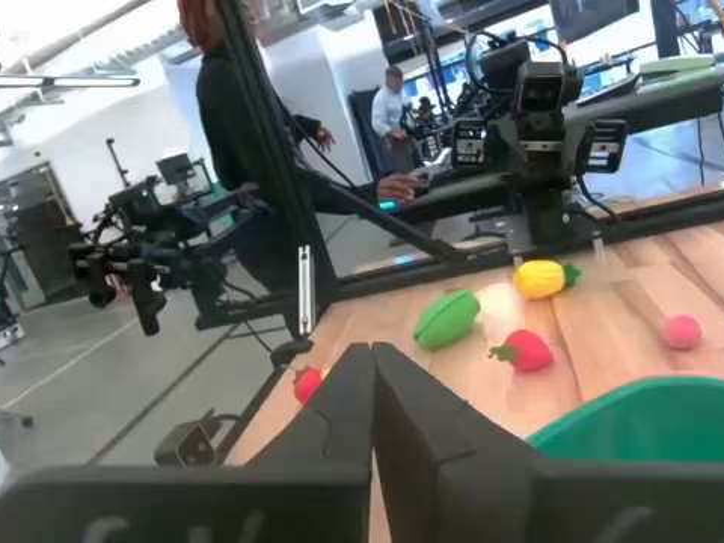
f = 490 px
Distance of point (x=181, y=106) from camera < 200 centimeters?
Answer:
no
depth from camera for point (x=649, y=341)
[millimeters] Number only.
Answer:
455
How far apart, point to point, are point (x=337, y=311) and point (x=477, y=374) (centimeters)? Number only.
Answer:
34.2
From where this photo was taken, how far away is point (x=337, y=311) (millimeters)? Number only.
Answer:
791
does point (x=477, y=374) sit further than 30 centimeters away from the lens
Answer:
yes
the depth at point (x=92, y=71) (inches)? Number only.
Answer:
175.6
